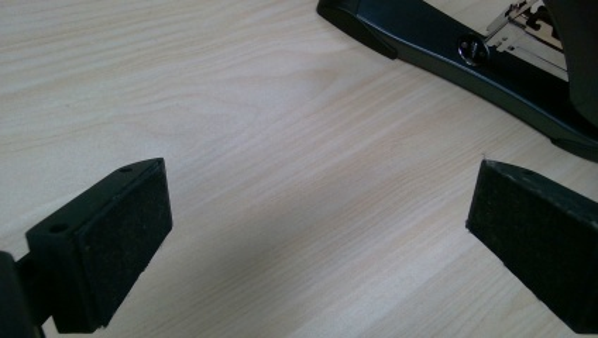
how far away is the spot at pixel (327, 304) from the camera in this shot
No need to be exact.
15 cm
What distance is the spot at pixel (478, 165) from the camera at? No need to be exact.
19 cm
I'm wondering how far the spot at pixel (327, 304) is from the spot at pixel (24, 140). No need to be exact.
16 cm
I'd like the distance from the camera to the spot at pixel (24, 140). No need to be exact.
14 cm
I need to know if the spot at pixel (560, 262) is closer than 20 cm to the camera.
yep
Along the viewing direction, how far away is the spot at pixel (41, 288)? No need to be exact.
6 cm
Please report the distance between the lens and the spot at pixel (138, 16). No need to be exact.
17 cm
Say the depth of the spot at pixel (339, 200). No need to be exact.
17 cm
